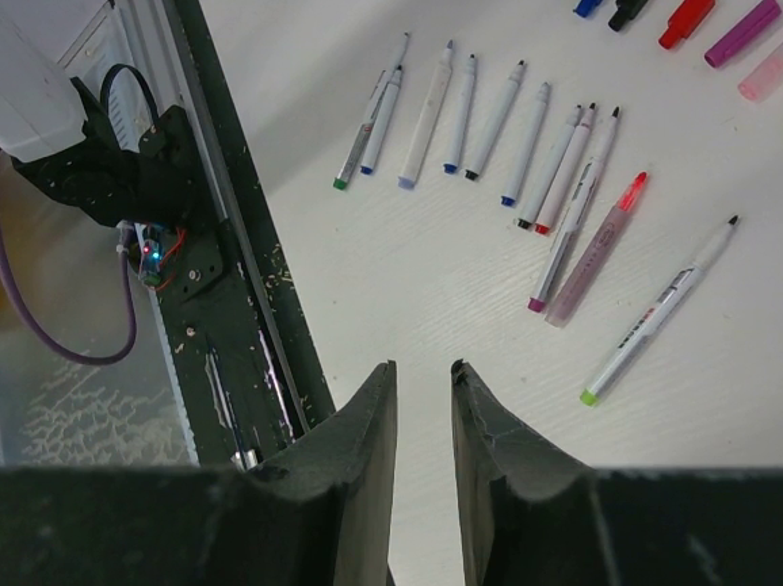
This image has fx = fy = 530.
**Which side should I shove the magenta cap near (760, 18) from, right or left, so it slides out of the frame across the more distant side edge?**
right

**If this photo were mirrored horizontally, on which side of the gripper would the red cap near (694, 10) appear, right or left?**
left

